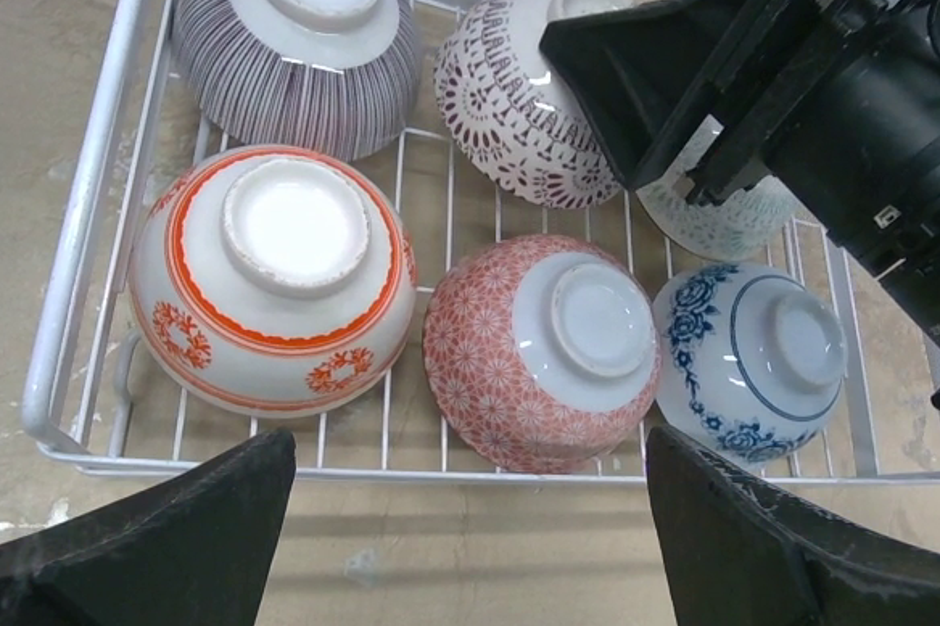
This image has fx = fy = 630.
Q: Say whether the pink bowl near 540,337 is less than 9 inches from the pincer tips. Yes or no?
A: yes
Q: Give me the side offset to the orange-and-white bowl near 276,272, measured from the fingertips. Report lengths in inches. Answer in a sentence.
A: I need to move sideways to line up with the orange-and-white bowl near 276,272, and the move is 2.6 inches left.
Q: What is the fingertip distance to the purple-patterned bowl near 296,44? Report lengths in inches. Reply in plain English.
A: Distance from the fingertips to the purple-patterned bowl near 296,44: 7.3 inches.
Q: How far does the orange-and-white bowl near 276,272 lie from the point of view of this shot? Report lengths in inches. Answer in a sentence.
A: From the lens, the orange-and-white bowl near 276,272 is about 8.1 inches away.
